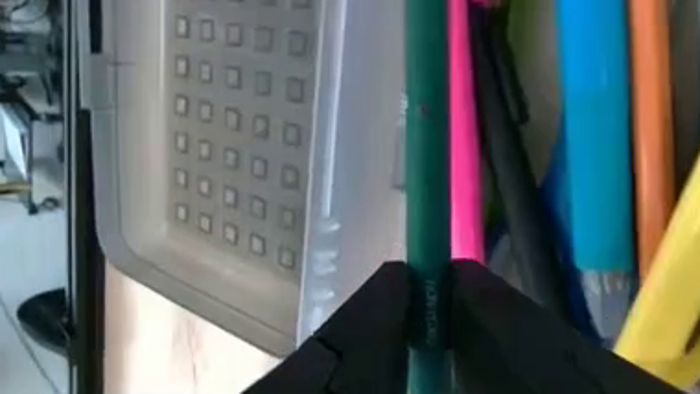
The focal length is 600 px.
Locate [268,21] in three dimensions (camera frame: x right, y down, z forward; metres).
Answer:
(-0.032, -0.068, 0.231)

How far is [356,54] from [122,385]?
1.124 feet

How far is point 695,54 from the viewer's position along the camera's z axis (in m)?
0.122

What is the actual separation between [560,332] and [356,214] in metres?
0.120

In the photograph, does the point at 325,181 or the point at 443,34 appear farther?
the point at 325,181

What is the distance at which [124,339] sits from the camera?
0.407 meters

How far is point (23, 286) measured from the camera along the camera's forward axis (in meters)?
3.316

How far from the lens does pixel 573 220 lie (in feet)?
0.422

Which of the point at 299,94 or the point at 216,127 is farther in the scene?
the point at 216,127

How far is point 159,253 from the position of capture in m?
0.276

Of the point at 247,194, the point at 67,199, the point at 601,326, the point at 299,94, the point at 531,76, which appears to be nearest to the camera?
the point at 601,326

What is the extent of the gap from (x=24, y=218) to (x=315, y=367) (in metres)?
3.526

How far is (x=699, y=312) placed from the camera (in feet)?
0.352

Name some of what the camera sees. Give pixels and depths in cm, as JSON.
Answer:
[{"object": "green pen", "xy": [426, 164], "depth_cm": 9.6}]

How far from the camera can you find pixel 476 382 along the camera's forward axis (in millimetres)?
88

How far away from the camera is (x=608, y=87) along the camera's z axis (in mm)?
121

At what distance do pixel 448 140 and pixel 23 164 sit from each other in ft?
10.560

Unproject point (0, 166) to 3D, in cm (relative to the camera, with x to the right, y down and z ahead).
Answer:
(-188.6, -16.7, 329.7)
